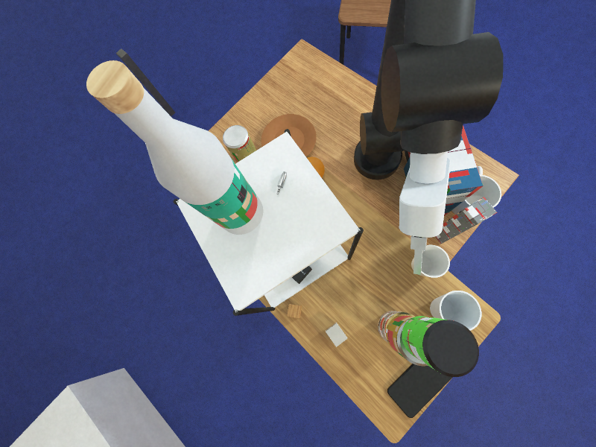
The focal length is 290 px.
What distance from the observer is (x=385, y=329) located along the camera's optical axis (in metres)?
0.59

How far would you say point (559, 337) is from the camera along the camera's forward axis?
1444 mm

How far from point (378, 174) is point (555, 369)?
1487 mm

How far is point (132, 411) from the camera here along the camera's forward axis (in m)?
1.43

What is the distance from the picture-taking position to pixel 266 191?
48.9cm

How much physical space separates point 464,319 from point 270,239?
470 mm

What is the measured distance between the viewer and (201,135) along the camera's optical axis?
282 millimetres

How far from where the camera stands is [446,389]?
56.66 inches

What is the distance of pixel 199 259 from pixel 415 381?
141.0cm

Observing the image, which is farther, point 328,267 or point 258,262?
point 328,267

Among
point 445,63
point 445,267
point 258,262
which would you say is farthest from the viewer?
point 445,267

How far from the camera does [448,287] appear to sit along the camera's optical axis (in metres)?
0.69

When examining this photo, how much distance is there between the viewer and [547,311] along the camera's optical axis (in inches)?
58.29

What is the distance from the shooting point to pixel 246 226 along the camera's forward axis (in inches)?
17.48

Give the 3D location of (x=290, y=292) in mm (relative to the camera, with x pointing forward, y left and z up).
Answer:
(719, 18, -170)

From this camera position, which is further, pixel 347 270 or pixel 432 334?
pixel 347 270

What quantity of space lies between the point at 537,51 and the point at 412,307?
85.50 inches

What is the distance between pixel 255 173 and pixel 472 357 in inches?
15.97

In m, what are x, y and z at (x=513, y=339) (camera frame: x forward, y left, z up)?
(1.464, -1.086, -0.583)

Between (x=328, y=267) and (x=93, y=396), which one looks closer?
(x=328, y=267)

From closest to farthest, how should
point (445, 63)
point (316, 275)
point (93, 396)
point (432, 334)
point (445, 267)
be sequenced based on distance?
1. point (445, 63)
2. point (432, 334)
3. point (445, 267)
4. point (316, 275)
5. point (93, 396)

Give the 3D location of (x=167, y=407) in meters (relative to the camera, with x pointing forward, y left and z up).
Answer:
(1.558, 0.701, -0.988)

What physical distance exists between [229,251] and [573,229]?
1940 mm
